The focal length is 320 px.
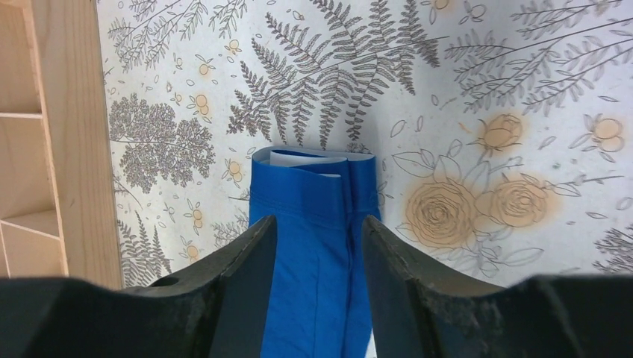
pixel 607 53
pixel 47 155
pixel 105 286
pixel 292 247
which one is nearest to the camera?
pixel 607 53

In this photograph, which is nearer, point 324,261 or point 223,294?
point 223,294

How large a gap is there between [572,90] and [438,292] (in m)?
0.154

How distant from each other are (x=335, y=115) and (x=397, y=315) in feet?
0.491

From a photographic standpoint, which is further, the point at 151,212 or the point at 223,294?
the point at 151,212

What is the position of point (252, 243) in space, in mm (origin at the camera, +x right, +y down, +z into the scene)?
(-22, 20, 107)

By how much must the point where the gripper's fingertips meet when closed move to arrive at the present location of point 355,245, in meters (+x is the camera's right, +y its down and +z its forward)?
(0.023, 0.020, 0.049)

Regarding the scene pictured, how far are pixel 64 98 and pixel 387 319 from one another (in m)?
0.315

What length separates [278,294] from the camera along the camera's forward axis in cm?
22.7

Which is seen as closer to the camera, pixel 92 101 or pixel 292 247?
pixel 292 247

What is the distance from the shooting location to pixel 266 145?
0.236 meters

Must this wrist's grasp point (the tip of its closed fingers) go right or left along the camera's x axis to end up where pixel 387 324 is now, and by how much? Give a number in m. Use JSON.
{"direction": "right", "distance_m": 0.021}

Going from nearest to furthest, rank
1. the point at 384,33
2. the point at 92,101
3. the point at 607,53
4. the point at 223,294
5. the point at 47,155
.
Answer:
1. the point at 223,294
2. the point at 607,53
3. the point at 384,33
4. the point at 92,101
5. the point at 47,155

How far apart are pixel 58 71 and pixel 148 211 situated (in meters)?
0.138

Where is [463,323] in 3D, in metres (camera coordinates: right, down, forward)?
(0.022, 0.022, 0.049)

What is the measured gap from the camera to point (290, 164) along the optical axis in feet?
0.656

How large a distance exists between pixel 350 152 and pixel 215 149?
0.372 ft

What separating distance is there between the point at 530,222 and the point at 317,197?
11.7cm

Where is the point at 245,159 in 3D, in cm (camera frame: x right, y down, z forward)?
(-5.6, -1.8, 24.5)

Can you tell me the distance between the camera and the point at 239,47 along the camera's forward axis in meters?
0.232

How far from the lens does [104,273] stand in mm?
320

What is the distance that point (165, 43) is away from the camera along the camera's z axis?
10.26 inches

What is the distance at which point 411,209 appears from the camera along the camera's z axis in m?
0.199

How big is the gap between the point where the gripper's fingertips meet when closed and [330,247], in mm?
56

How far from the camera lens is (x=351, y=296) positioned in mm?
207

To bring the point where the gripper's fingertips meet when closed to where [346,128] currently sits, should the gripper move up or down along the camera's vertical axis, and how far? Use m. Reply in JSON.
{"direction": "up", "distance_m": 0.053}

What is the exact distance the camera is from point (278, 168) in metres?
0.197
